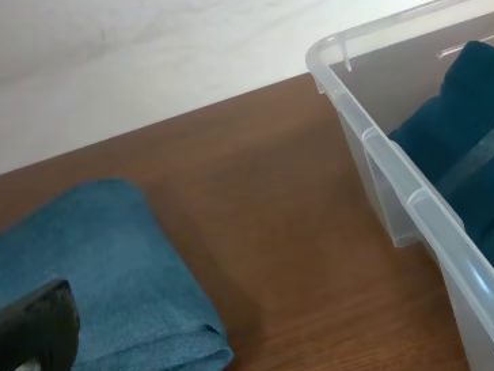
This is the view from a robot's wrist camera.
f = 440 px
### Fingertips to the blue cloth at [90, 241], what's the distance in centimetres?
About 28.5 cm.

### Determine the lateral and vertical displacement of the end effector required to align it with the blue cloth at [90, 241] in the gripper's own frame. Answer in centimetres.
15.5 cm to the left, then 13.9 cm down.

